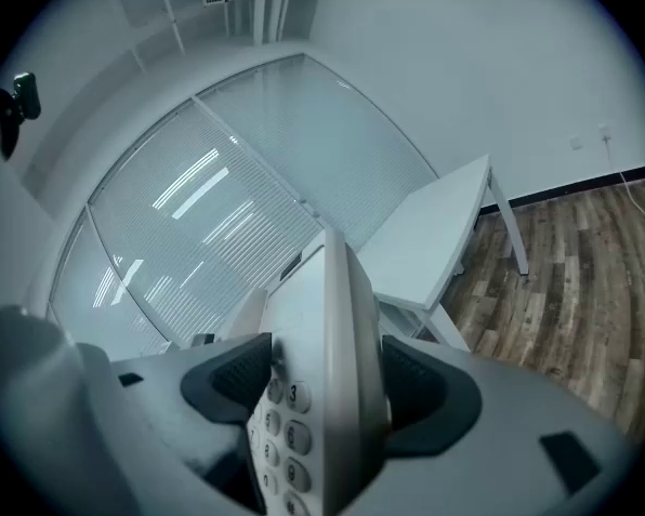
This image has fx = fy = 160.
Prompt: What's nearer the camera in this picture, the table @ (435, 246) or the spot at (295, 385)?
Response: The spot at (295, 385).

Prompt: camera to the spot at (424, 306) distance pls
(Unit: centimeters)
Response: 30.0 cm.

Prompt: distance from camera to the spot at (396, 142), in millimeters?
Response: 1061 mm.

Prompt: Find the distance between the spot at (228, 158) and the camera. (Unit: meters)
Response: 0.765 m.

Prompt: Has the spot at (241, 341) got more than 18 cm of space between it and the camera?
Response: Nope.

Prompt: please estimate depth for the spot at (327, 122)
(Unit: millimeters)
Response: 921 mm.

